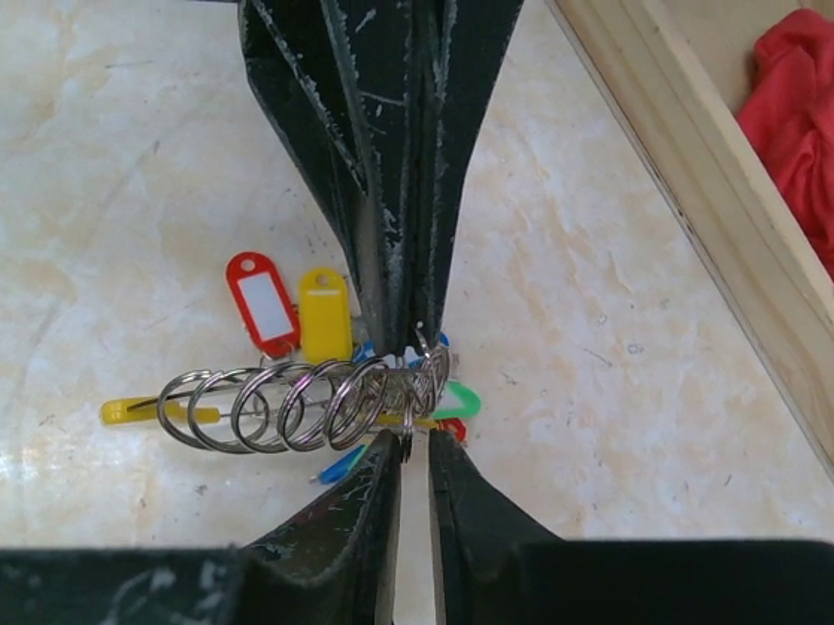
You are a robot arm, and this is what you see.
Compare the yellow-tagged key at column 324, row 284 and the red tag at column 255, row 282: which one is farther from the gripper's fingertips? the red tag
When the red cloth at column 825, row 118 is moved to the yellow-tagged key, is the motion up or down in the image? down
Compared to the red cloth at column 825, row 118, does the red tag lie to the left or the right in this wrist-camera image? left
